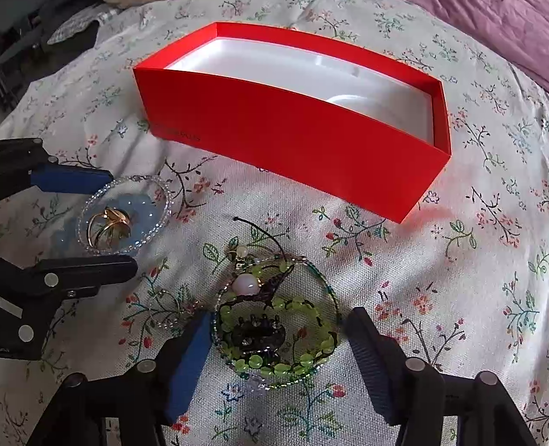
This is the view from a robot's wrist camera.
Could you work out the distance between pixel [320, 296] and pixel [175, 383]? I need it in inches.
~3.0in.
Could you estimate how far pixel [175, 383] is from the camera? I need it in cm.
~6.8cm.
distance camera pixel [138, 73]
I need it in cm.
~13.0cm.
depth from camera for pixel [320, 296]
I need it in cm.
~12.1cm.
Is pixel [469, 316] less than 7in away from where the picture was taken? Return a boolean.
True
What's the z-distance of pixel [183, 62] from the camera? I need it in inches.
~6.3in.
